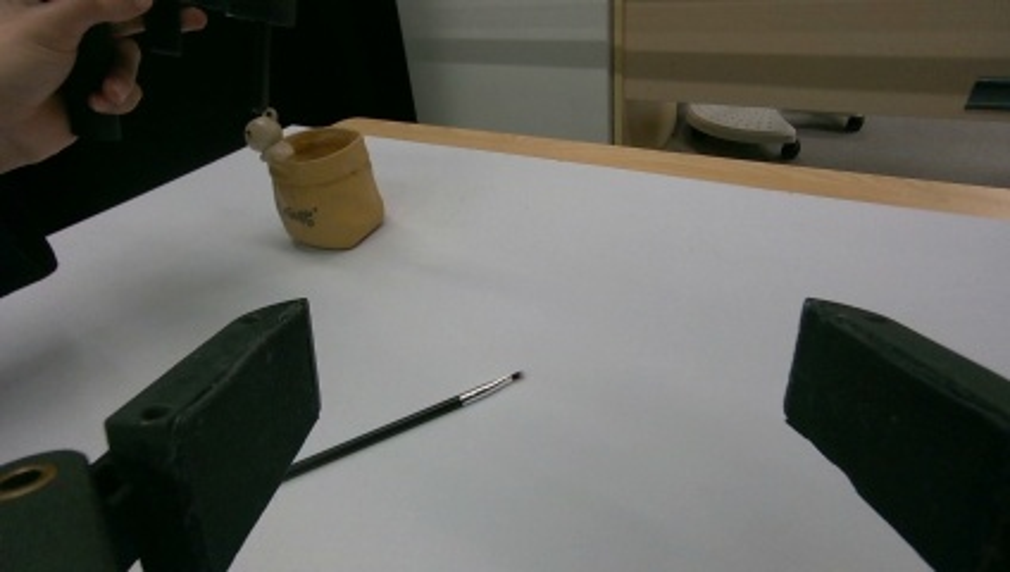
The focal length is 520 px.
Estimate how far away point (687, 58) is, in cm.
137.7
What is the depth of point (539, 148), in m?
0.582
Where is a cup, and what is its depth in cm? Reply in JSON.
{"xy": [332, 208], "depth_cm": 38.9}
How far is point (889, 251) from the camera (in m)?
0.329
